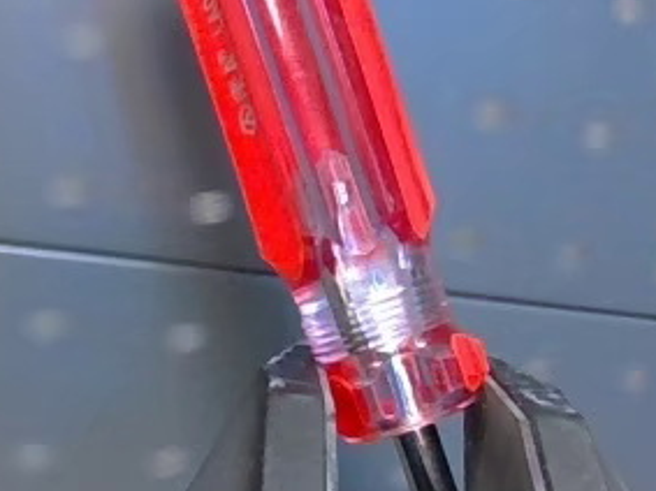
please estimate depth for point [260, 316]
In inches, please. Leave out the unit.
6.9
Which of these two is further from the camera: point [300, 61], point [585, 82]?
point [585, 82]
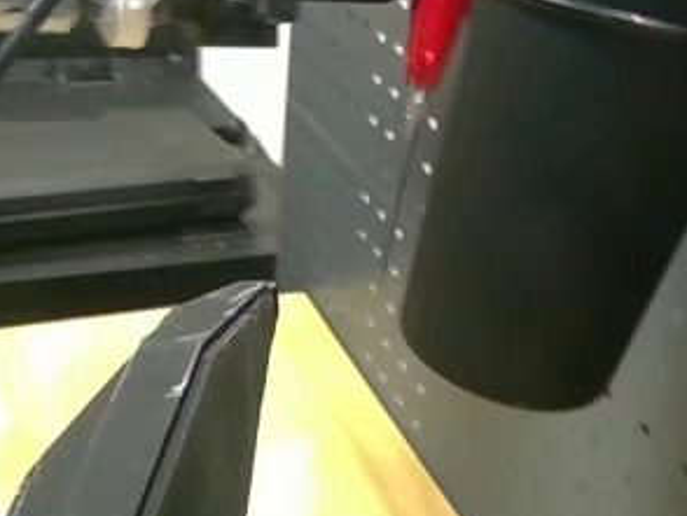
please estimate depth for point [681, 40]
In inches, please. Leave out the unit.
7.3
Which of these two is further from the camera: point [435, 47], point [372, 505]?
point [372, 505]
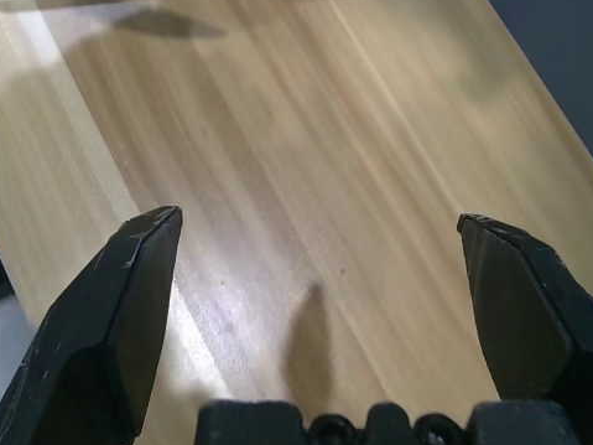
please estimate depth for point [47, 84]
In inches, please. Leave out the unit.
8.0
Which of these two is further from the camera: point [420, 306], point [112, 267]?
point [420, 306]
